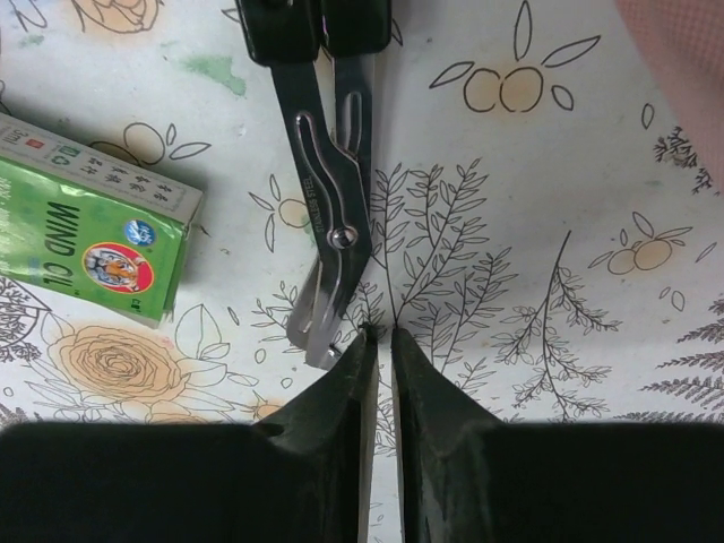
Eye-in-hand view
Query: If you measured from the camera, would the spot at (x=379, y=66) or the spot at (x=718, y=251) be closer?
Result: The spot at (x=379, y=66).
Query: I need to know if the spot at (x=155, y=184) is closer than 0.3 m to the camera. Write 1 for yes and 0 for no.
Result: 1
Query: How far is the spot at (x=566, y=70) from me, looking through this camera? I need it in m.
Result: 0.096 m.
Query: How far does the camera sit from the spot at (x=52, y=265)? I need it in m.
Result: 0.112 m.
